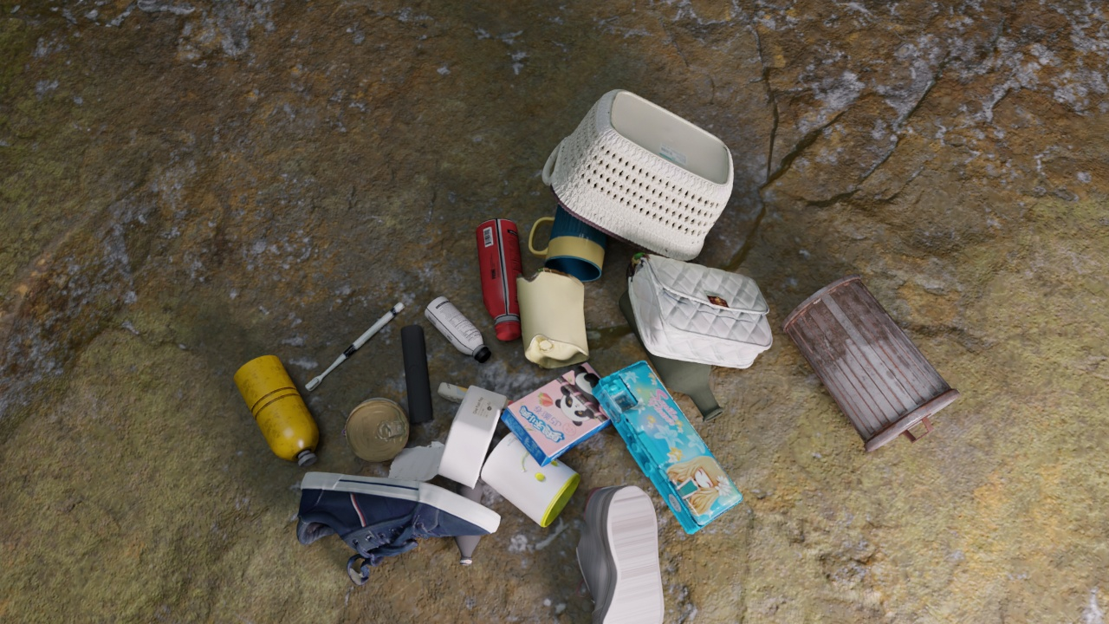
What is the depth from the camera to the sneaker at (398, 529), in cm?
101.9
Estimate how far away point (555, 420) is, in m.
1.042
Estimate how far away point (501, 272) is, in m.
1.126
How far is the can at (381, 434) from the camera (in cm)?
110.0
